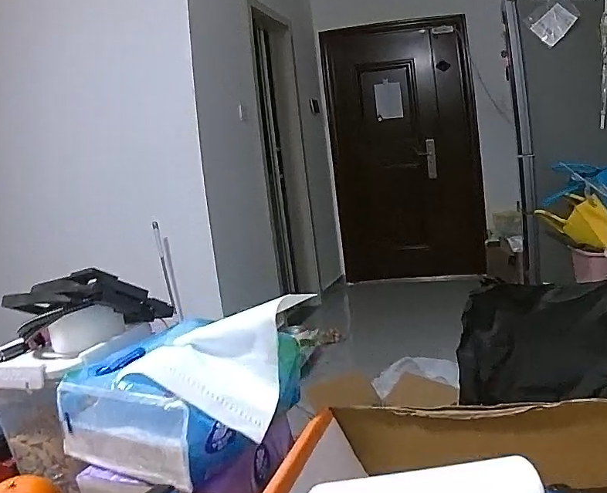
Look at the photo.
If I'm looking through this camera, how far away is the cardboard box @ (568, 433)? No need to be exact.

About 32 cm.

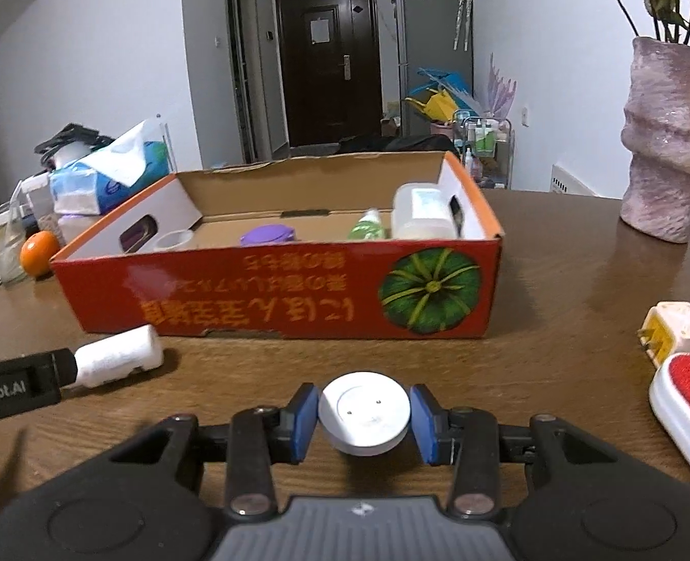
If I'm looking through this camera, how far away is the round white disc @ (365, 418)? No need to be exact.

About 13 cm.

